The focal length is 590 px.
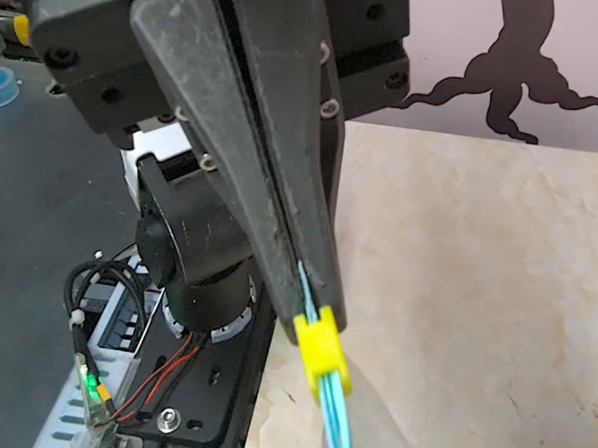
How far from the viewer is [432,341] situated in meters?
0.463

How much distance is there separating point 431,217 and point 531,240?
0.308ft

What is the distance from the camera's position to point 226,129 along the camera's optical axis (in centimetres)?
13.0

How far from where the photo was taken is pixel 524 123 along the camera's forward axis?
0.676 meters

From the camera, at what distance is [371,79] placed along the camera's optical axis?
0.591 feet

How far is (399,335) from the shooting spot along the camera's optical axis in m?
0.467

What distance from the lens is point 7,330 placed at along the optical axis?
47.6 centimetres

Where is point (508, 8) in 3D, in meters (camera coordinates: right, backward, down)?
(0.224, -0.589, -0.215)

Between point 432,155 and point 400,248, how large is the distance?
0.133 metres

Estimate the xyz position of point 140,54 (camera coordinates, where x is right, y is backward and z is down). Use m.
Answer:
(-0.041, -0.156, -0.042)

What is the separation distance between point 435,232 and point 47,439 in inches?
13.36

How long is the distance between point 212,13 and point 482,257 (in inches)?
16.87

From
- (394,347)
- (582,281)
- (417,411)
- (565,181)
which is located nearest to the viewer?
(417,411)

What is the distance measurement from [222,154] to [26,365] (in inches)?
15.23

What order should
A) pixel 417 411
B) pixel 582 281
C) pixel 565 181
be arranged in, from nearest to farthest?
pixel 417 411 < pixel 582 281 < pixel 565 181

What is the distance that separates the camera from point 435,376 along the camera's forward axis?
0.443 m

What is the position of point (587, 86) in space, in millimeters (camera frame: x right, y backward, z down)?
(326, -626, -147)

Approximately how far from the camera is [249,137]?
129mm

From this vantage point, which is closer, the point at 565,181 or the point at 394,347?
the point at 394,347

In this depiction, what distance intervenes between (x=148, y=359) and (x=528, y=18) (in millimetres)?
482

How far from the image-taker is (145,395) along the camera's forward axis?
428 mm

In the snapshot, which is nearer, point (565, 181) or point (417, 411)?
point (417, 411)

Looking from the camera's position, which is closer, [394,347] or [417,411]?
[417,411]
